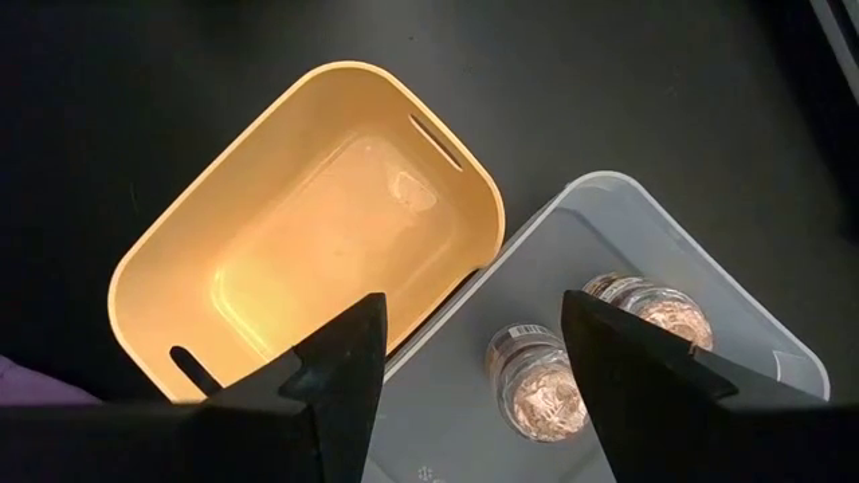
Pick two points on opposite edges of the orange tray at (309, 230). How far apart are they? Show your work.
Actual size ≈ 16.0 cm
Edge pixels: (158, 388), (443, 125)
Size in pixels = √((443 − 158)² + (388 − 125)²) = 388 px
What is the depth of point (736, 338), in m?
0.174
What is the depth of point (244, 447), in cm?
4.1
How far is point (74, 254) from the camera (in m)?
0.243
